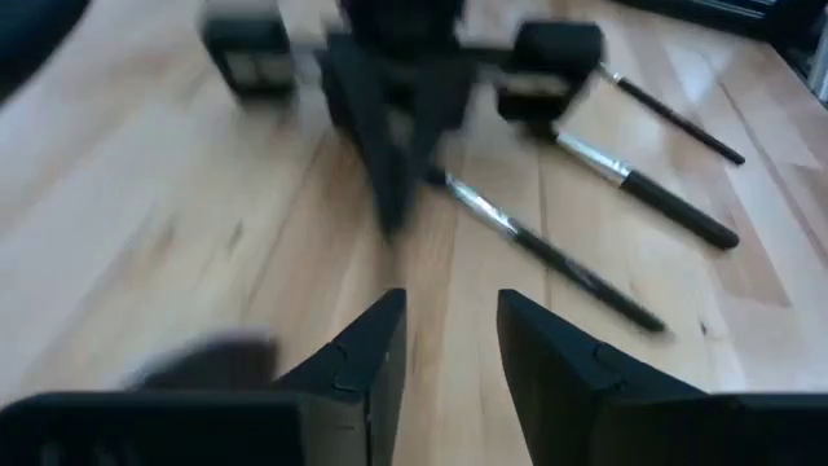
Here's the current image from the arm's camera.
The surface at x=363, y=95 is 4.3 centimeters above the tabletop.
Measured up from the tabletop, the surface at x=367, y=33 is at 5.4 centimeters.
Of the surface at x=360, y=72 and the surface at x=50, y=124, the surface at x=360, y=72 is higher.
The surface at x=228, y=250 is 0.0 centimeters above the tabletop.
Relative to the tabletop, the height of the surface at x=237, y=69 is 2.8 centimeters.
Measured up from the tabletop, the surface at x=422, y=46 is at 5.2 centimeters.
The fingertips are 5.6 centimeters off the tabletop.
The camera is 15.0 centimeters above the tabletop.
